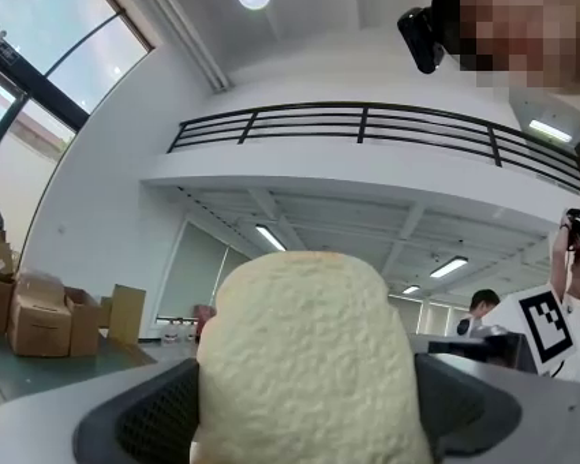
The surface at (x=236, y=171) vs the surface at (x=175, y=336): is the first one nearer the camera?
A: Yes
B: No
A
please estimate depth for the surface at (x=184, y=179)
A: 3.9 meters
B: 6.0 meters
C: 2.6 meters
C
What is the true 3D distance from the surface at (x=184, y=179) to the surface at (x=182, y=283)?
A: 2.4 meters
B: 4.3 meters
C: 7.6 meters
A
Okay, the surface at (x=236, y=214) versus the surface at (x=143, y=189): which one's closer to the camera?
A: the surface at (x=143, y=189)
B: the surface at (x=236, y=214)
A
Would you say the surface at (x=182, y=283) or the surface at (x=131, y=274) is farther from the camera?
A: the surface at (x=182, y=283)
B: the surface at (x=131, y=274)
A
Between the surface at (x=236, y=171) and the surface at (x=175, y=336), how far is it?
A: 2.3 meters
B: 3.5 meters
B
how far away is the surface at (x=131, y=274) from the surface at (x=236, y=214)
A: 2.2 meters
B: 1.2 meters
A
